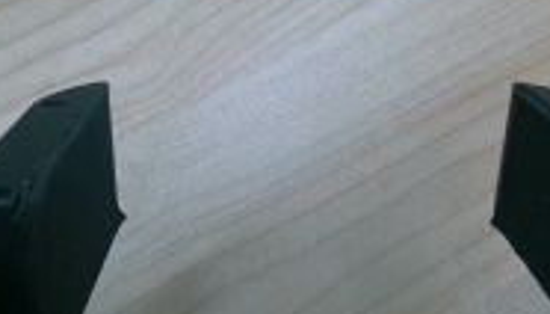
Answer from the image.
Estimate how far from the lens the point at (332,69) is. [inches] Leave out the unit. 5.7
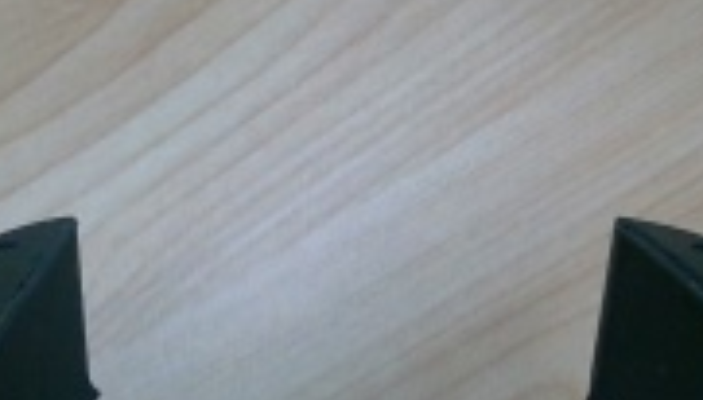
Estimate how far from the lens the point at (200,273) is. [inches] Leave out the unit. 5.6
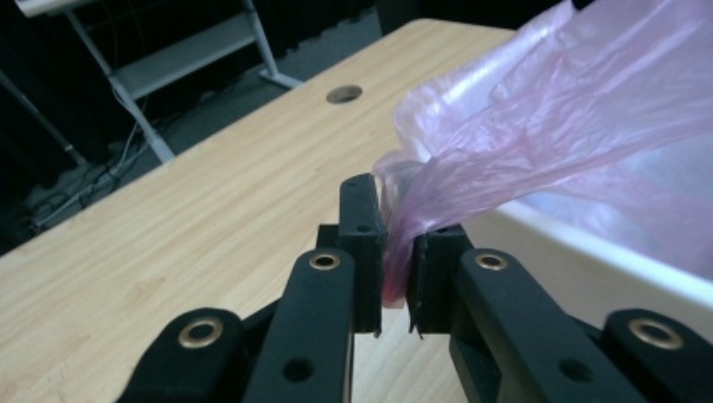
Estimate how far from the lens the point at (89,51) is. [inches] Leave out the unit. 61.2
